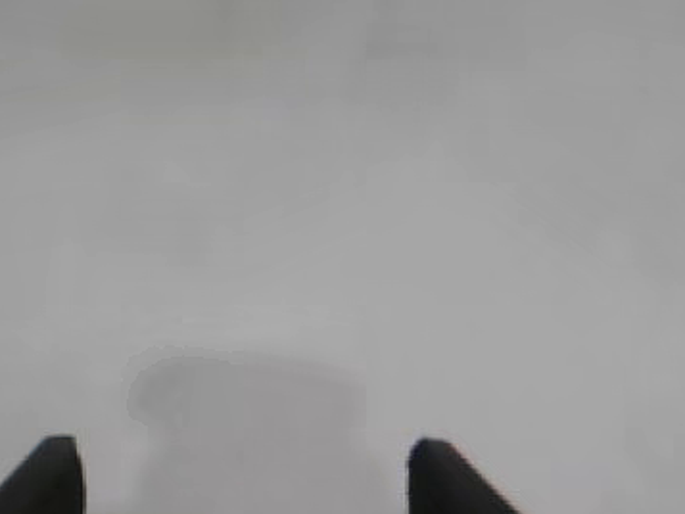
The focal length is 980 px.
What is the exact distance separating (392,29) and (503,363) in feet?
0.489

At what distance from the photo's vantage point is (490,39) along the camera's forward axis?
431 mm

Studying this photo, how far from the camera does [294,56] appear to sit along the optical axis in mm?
420

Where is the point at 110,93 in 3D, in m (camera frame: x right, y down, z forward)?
(-0.098, -0.069, 0.407)

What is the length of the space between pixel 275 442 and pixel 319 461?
0.019 m

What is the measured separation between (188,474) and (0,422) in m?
0.077

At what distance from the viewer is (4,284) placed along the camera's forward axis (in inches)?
15.23

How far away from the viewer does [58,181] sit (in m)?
0.398

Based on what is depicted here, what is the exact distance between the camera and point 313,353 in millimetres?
396

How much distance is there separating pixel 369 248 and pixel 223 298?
6.4 cm

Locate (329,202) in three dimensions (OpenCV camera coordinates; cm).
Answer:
(-0.6, -2.3, 40.9)

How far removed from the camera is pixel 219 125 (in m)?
0.410

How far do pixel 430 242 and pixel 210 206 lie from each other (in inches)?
3.63

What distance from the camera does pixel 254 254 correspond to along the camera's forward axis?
401mm

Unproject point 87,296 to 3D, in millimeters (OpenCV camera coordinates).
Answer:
(-103, 16, 390)

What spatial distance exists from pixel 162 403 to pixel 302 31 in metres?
0.168

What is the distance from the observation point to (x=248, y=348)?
0.393 meters

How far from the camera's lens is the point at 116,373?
38.5 centimetres
